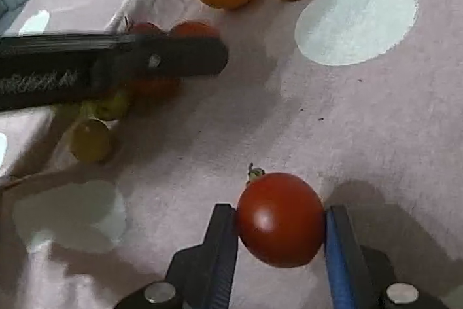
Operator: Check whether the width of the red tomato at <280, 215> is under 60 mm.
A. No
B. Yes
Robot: B. Yes
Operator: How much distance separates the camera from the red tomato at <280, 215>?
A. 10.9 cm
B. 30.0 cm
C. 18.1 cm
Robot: A. 10.9 cm
